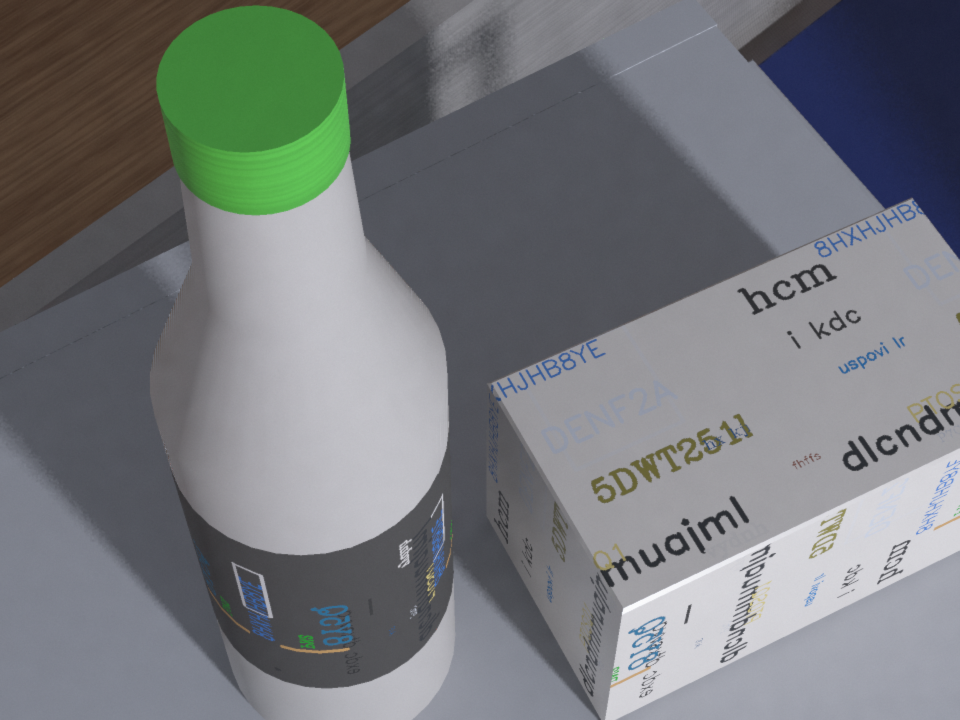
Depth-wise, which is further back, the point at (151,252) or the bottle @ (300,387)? the point at (151,252)
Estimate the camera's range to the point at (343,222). 326 millimetres
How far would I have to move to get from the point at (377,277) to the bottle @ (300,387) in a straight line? 25 millimetres
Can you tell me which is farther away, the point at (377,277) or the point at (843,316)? the point at (843,316)
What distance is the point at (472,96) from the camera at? 936 millimetres
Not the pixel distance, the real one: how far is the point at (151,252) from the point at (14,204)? 1361 millimetres
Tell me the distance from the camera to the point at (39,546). 515 millimetres
